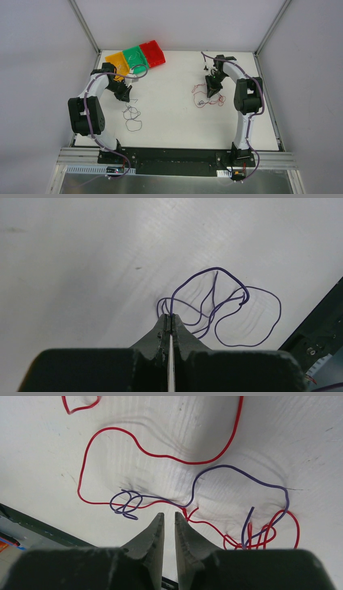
<question>Let me know the depth of the spot at pixel (57,481). Use a full sentence.</question>
<answer>Along the camera's viewing axis, the spot at pixel (57,481) is 23.9 centimetres out.</answer>
<question>Looking at this photo, what's the depth of the spot at pixel (224,404)? Use a full sentence.</question>
<answer>From the lens, the spot at pixel (224,404) is about 10.3 centimetres away.</answer>
<question>Compute the depth of the spot at pixel (309,405) in camera coordinates. Use a full sentence.</question>
<answer>The depth of the spot at pixel (309,405) is 9.0 centimetres.</answer>
<question>camera to the spot at pixel (128,519) distance pls
Use a full sentence.</question>
<answer>The spot at pixel (128,519) is at a depth of 24.9 centimetres.</answer>
<question>Give the 3D distance separating the spot at pixel (57,481) and the spot at pixel (12,426). Use a full sentence.</question>
<answer>A string stretched from the spot at pixel (57,481) to the spot at pixel (12,426) would measure 7.9 centimetres.</answer>
<question>In this photo, does the spot at pixel (143,490) lie less than 40 centimetres from the point the shot was taken from?</question>
<answer>yes</answer>
